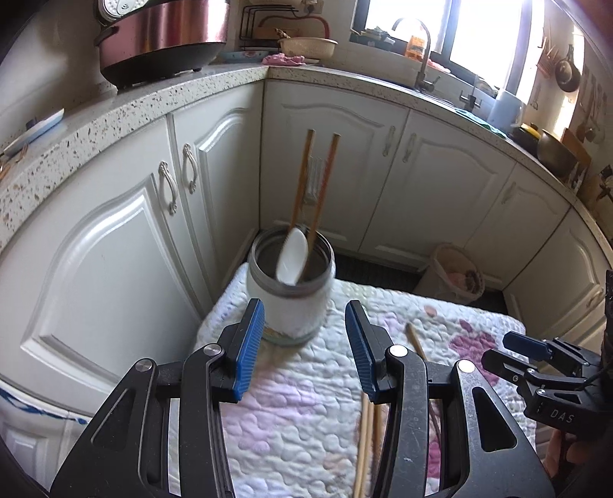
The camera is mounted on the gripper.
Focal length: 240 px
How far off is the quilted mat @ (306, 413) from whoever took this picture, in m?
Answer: 0.230 meters
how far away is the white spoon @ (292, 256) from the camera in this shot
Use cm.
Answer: 21.7 centimeters
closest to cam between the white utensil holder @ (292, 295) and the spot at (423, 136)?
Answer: The white utensil holder @ (292, 295)
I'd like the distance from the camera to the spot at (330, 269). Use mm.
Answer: 230 millimeters
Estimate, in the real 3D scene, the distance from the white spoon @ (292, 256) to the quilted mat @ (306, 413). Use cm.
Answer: 18.6 centimeters
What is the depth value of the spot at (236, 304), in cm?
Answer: 31.9 centimeters
